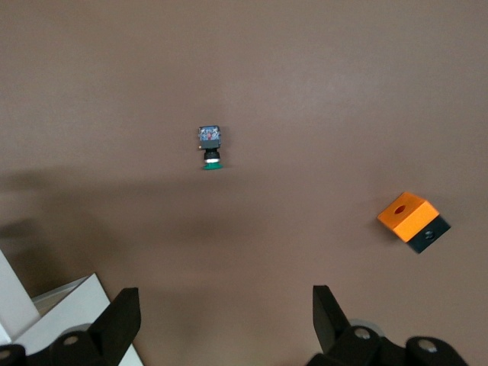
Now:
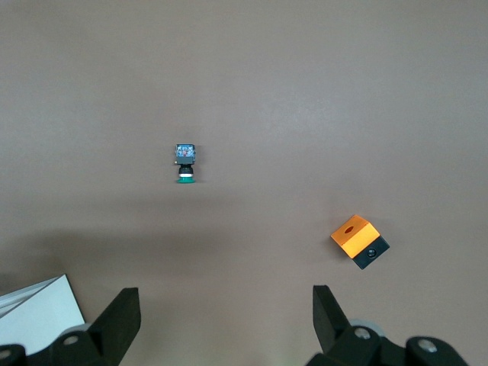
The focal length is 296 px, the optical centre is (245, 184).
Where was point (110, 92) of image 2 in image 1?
[122, 75]
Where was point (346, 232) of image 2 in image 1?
[397, 212]
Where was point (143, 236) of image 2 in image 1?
[172, 229]
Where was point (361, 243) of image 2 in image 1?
[416, 224]
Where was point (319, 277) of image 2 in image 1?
[366, 263]
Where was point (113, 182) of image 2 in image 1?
[135, 173]
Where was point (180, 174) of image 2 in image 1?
[205, 159]
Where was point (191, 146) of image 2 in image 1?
[215, 128]
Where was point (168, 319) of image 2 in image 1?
[204, 313]
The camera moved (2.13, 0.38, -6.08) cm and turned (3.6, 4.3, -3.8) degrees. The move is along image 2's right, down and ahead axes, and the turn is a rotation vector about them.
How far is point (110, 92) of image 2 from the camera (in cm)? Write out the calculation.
In image 1: (122, 75)
Lens distortion: small
Corrected for the turn = (122, 75) rotated by (-3.6, -4.3, 3.8) degrees = (105, 84)
Disparity in y = 84 - 92 = -8 px, too small to triangulate
Estimated depth: about 60.6 cm
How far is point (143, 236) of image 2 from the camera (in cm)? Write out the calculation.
In image 1: (172, 229)
Lens distortion: small
Corrected for the turn = (172, 229) rotated by (-3.6, -4.3, 3.8) degrees = (143, 244)
Disparity in y = 244 - 236 = 8 px, too small to triangulate
Estimated depth: about 64.3 cm
